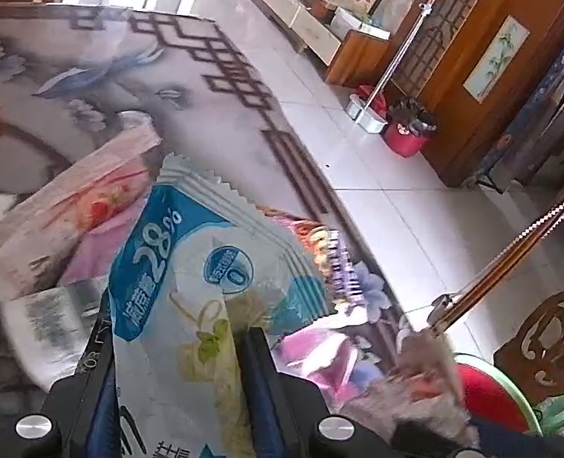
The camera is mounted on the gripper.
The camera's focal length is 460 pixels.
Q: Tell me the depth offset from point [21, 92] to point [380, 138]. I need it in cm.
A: 201.8 cm
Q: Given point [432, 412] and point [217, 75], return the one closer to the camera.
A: Point [432, 412]
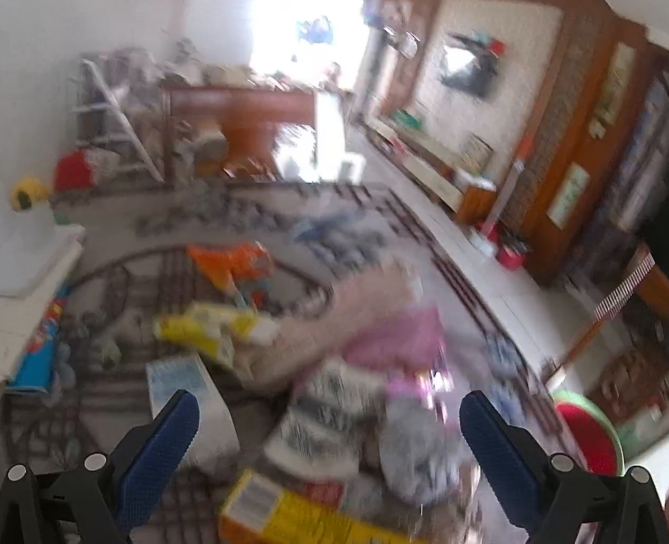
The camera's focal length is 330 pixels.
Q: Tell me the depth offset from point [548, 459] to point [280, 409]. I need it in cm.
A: 22.4 cm
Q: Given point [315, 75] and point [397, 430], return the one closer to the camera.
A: Point [397, 430]
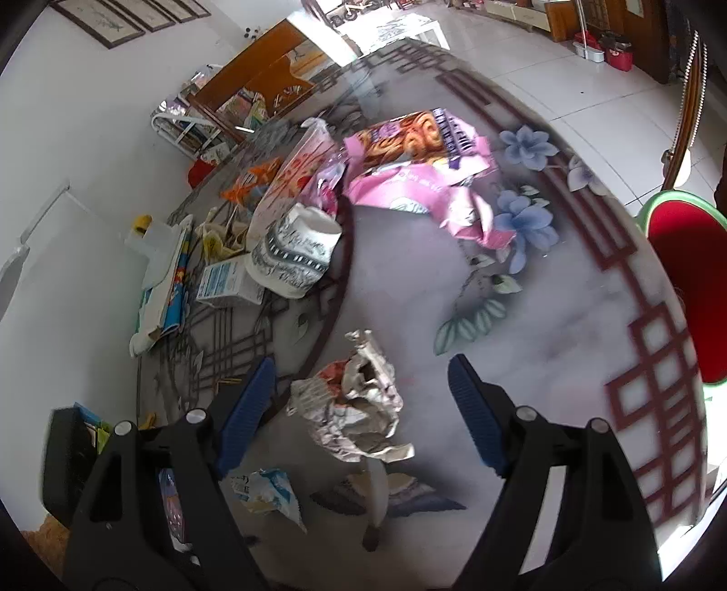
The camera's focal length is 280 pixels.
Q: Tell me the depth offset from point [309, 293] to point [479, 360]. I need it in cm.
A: -10.4 cm
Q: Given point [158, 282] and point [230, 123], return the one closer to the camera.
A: Point [158, 282]
